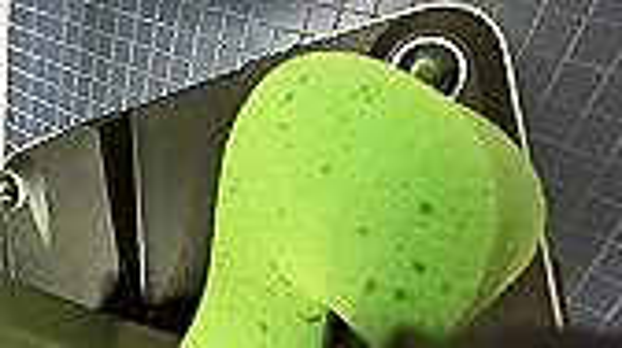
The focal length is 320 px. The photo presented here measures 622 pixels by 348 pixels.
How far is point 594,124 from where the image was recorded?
0.427 metres

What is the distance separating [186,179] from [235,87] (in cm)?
13.6

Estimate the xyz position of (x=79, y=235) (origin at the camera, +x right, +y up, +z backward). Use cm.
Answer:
(-28.6, -7.5, -41.4)

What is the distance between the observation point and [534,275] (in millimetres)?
223

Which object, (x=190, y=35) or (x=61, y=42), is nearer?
(x=190, y=35)

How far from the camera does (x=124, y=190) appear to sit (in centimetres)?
40.7

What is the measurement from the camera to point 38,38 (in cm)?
79.7

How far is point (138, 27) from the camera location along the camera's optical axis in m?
0.683

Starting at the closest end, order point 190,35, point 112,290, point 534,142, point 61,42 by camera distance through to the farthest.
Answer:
point 112,290 < point 534,142 < point 190,35 < point 61,42

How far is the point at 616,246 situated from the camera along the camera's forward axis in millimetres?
443

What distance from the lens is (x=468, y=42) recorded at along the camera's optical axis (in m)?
0.226

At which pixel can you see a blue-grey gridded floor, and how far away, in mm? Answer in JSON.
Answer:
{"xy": [112, 57], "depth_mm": 721}

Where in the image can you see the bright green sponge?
(372, 205)

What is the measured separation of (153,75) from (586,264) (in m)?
0.836

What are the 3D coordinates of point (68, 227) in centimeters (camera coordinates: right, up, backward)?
(-30.7, -6.7, -42.2)

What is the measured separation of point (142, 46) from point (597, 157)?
0.822 meters

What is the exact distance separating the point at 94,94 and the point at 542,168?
0.908 m

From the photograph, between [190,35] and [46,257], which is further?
[190,35]

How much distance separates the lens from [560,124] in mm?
441
